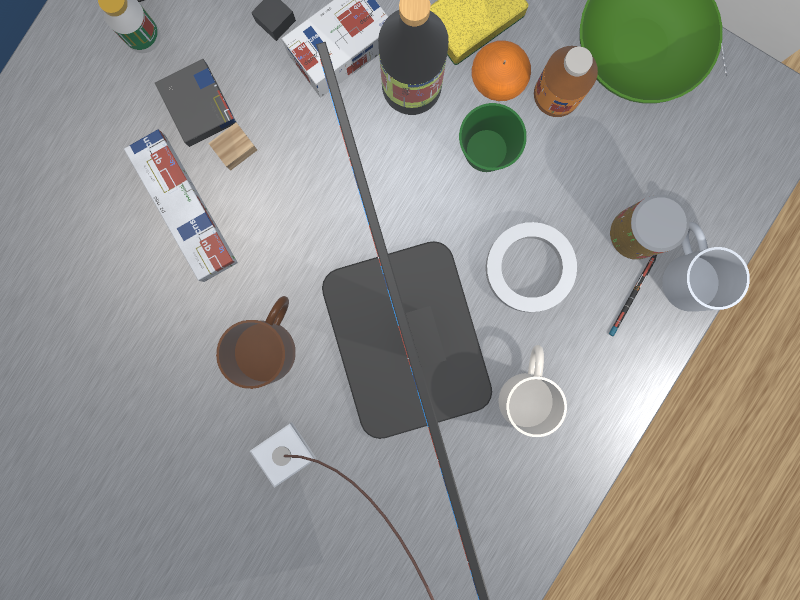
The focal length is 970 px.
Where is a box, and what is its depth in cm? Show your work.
Location: (180, 206)
Edges: (142, 138), (219, 273)
Span in the image = sqrt((219 - 142)^2 + (273 - 138)^2) = 155 px
Real span: about 19.2 cm
Distance from the camera = focal length * real span / span in the image = 970 * 19.2 / 155 = 120.2 cm
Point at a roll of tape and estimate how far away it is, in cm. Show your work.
Location: (562, 255)
Edges: (499, 299), (563, 235)
Span in the image = sqrt((563 - 499)^2 + (299 - 235)^2) = 91 px
Real span: about 11.3 cm
Distance from the camera = focal length * real span / span in the image = 970 * 11.3 / 91 = 120.5 cm
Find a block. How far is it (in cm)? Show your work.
Location: (233, 146)
Edges: (222, 133), (243, 160)
Span in the image = sqrt((243 - 222)^2 + (160 - 133)^2) = 34 px
Real span: about 4.2 cm
Distance from the camera = focal length * real span / span in the image = 970 * 4.2 / 34 = 119.8 cm
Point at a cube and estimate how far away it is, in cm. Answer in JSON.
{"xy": [274, 17], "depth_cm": 119.7}
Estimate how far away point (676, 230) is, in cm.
110.1
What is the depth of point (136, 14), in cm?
113.3
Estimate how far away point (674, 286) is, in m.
1.169
